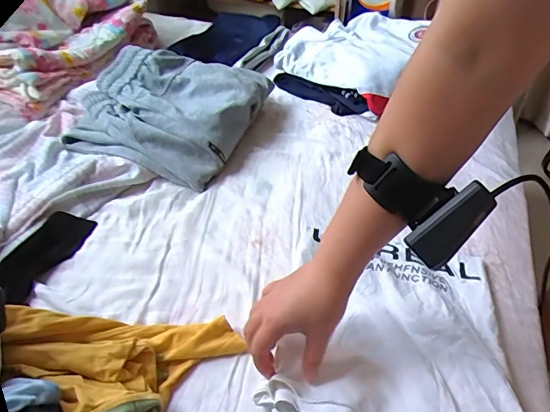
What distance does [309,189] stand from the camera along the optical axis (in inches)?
25.98

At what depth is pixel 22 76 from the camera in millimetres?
779

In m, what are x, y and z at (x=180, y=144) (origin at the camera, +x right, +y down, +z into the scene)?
(-0.147, -0.096, 0.656)

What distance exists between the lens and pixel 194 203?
25.39 inches

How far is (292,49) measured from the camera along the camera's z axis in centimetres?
86.3

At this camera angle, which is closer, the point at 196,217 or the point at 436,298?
the point at 436,298

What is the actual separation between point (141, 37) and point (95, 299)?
747 millimetres

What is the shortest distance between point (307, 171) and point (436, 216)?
388 mm

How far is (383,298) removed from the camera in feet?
1.557

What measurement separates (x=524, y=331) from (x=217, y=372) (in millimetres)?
343

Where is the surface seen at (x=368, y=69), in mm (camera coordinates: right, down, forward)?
(176, -256, 791)

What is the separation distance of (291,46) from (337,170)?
0.341 meters

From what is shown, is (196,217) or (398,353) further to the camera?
(196,217)

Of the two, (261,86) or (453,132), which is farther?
(261,86)

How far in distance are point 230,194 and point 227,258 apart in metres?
0.139

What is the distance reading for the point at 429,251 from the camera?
318 mm

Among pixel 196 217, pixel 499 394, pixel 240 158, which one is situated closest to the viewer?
pixel 499 394

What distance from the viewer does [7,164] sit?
69.0cm

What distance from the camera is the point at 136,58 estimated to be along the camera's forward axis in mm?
758

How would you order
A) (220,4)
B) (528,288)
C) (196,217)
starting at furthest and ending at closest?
(220,4) > (196,217) > (528,288)

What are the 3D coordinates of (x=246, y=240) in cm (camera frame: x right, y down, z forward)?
(-3.9, 4.8, 58.1)

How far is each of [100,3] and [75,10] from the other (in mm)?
62

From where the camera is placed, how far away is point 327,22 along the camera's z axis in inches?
57.45
